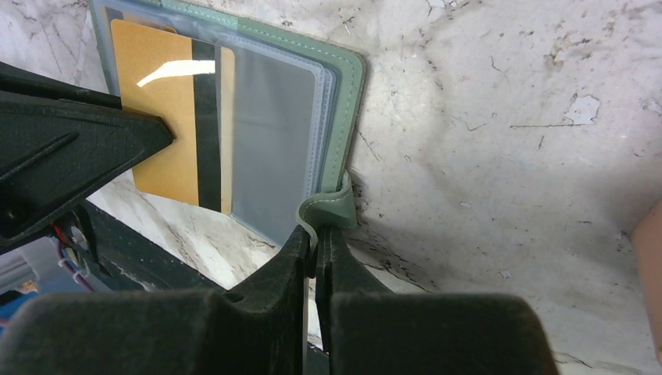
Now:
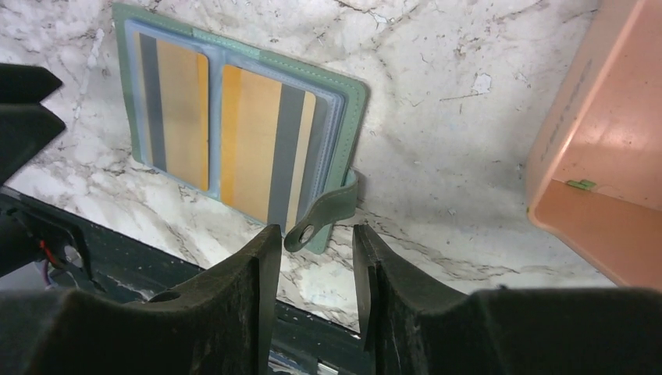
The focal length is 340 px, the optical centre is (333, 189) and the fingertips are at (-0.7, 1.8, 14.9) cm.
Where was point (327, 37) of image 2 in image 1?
[357, 24]
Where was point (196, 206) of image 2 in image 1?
[195, 210]
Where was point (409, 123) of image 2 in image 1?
[460, 153]
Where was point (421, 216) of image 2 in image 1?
[461, 270]
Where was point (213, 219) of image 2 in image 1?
[213, 227]
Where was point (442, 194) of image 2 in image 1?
[494, 250]
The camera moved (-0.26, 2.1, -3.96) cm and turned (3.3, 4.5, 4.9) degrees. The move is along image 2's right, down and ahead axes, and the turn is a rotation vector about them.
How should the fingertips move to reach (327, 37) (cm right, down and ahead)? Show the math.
Match in image 1: (357, 24)
Lens distortion: small
Without the rotation = (357, 24) rotated by (-3.3, -4.5, -4.9) degrees = (317, 47)
Disparity in x = 317 - 327 = -10 px
Pixels from centre = 317 - 333 = -16 px
Depth = (focal length * move right - pixels from centre * move ahead) / disparity = (340 * (-0.26) - (-16) * (-3.96)) / (-10) = (-88.4 - 63.36) / (-10) = -151.76 / (-10) = 15.2 cm
Right of the camera = (x - centre x) * depth / focal length = (327 - 333) * 15.2 / 340 = -0.3 cm
Down from the camera = (y - centre y) * depth / focal length = (37 - 189) * 15.2 / 340 = -6.8 cm
Offset = (right, down, depth) - fingertips = (-0.3, -6.8, 15.2) - (-0.7, 1.8, 14.9) = (0.4, -8.6, 0.3) cm
Would the fingertips close on that exact spot? no
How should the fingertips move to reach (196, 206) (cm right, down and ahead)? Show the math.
Match in image 1: (195, 210)
Lens distortion: small
Without the rotation = (195, 210) rotated by (-3.3, -4.5, -4.9) degrees = (165, 244)
Disparity in y = 244 - 206 = 38 px
Pixels from centre = 244 - 189 = 55 px
Depth = (focal length * move down - pixels from centre * move ahead) / disparity = (340 * 2.1 - 55 * (-3.96)) / 38 = (714 - (-217.8)) / 38 = 931.8 / 38 = 24.5 cm
Right of the camera = (x - centre x) * depth / focal length = (196 - 333) * 24.5 / 340 = -9.9 cm
Down from the camera = (y - centre y) * depth / focal length = (206 - 189) * 24.5 / 340 = 1.2 cm
Offset = (right, down, depth) - fingertips = (-9.9, 1.2, 24.5) - (-0.7, 1.8, 14.9) = (-9.2, -0.6, 9.6) cm
Would the fingertips close on that exact spot? no
